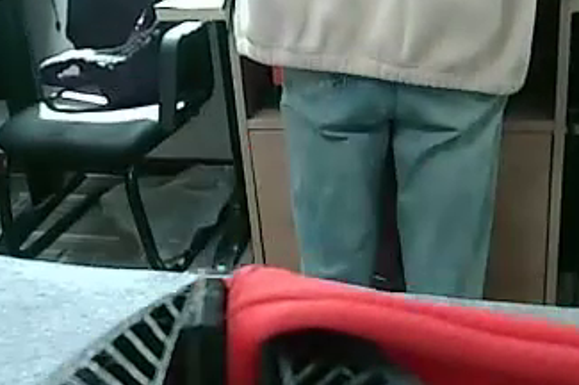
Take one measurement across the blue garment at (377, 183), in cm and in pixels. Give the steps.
True size ≈ 30.4 cm
Edge pixels: (291, 174), (495, 197)
Apparent size = √((495 − 291)² + (197 − 174)²) = 205 px
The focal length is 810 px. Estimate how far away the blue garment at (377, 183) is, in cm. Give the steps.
Distance = focal length × true size / apparent size = 810 × 30.4 / 205 = 120.1 cm
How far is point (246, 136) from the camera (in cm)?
138.8
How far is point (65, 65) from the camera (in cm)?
217.9
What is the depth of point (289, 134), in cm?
122.2
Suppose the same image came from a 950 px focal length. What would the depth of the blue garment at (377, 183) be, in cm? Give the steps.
Distance = focal length × true size / apparent size = 950 × 30.4 / 205 = 140.9 cm
